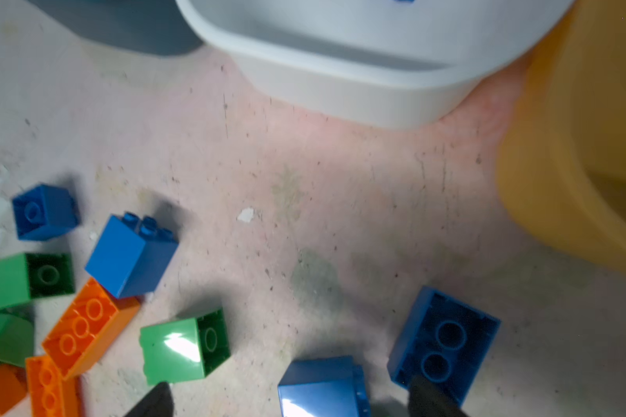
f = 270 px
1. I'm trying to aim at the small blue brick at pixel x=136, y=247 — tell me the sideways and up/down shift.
0.091m left / 0.011m up
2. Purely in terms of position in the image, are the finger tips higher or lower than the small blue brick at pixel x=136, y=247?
lower
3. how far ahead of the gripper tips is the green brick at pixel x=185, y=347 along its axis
0.049m
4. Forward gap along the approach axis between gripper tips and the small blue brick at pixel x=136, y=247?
0.083m
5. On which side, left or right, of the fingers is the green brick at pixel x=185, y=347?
left
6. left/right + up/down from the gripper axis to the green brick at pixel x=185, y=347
0.057m left / 0.032m down
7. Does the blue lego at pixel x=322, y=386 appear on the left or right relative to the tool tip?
right
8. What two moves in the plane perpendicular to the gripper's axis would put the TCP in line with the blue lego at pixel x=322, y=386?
0.018m right / 0.033m down
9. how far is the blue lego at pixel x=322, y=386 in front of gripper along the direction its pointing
0.026m
